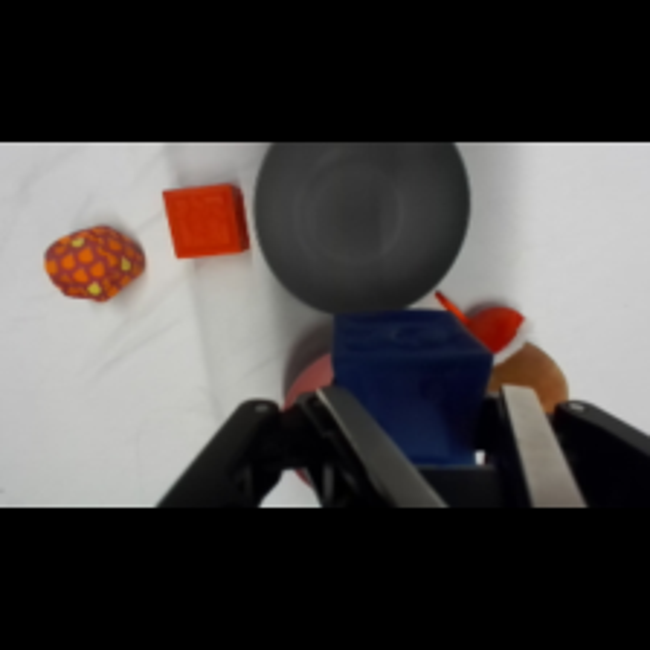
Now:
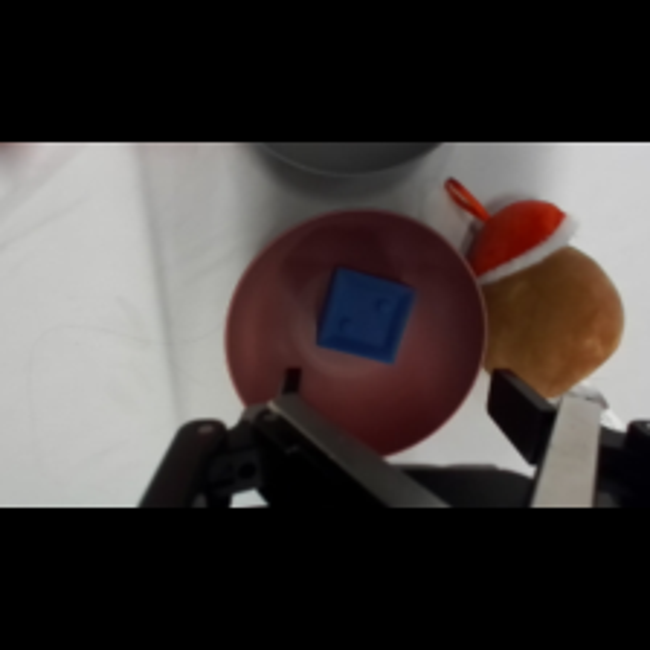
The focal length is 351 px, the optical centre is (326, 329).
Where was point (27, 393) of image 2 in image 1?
[138, 458]
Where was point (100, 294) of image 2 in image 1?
[188, 388]
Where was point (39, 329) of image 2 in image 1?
[145, 414]
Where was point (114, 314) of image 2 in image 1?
[198, 401]
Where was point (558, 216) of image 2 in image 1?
[520, 318]
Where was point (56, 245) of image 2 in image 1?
[156, 357]
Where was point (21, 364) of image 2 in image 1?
[133, 439]
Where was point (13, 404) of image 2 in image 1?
[128, 467]
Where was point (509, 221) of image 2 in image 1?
[483, 326]
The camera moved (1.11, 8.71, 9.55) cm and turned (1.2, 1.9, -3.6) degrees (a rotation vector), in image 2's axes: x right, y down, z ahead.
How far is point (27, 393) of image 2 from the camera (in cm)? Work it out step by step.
In image 1: (138, 458)
Lens distortion: small
With the camera's turn undone = (138, 458) rotated by (-1.2, -1.9, 3.6) degrees = (113, 456)
Parallax in x = 113 - 27 = 86 px
Pixels from centre = 113 - 326 = -213 px
Depth = (focal length · move right - pixels from centre · move ahead) / parallax = (351 · 1.11 - (-213) · 9.55) / 86 = (389.61 - (-2034.15)) / 86 = 2423.76 / 86 = 28.2 cm
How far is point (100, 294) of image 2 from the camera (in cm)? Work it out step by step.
In image 1: (188, 388)
Lens distortion: small
With the camera's turn undone = (188, 388) rotated by (-1.2, -1.9, 3.6) degrees = (170, 387)
Parallax in y = 387 - 294 = 93 px
Pixels from centre = 387 - 329 = 58 px
Depth = (focal length · move down - pixels from centre · move ahead) / parallax = (351 · 8.71 - 58 · 9.55) / 93 = (3057.21 - 553.9) / 93 = 2503.31 / 93 = 26.9 cm
